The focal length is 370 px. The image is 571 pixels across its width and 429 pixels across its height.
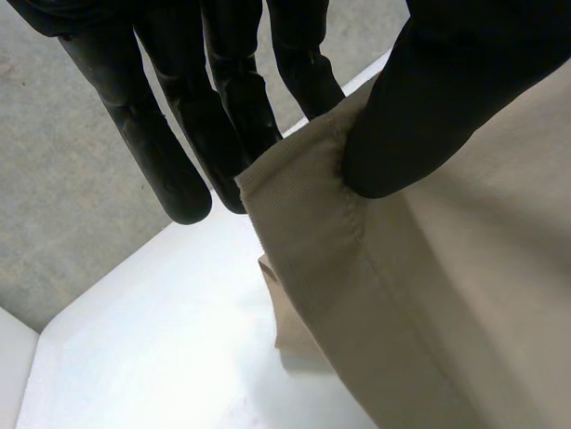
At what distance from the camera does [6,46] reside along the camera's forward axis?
62.5 cm

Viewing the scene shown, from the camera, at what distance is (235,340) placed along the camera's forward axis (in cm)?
39.6

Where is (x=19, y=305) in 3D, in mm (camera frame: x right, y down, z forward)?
(-535, 184, 725)

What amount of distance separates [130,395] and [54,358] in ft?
0.915

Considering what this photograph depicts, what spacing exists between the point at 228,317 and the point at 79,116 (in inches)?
20.62

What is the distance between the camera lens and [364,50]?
94.8 centimetres

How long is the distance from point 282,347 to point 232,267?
19.2 centimetres

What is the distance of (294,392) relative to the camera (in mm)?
307

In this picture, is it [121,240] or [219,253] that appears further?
[121,240]

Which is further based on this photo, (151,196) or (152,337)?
(151,196)

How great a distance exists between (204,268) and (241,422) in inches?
11.20

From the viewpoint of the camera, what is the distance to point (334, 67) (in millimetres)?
920

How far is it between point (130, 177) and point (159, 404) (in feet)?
1.680

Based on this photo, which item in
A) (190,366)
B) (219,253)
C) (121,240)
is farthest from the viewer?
(121,240)

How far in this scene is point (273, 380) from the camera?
328 millimetres

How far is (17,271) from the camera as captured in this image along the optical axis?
0.709 metres

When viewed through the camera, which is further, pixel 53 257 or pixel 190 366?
pixel 53 257

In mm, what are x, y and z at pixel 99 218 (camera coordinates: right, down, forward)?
(-389, 8, 755)

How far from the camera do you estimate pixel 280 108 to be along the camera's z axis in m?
0.881

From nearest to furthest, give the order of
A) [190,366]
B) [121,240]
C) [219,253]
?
1. [190,366]
2. [219,253]
3. [121,240]

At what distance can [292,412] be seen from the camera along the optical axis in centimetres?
29.3

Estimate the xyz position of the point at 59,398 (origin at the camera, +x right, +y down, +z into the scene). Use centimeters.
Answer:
(-31.3, 25.6, 49.8)

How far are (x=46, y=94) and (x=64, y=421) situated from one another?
1.807 feet
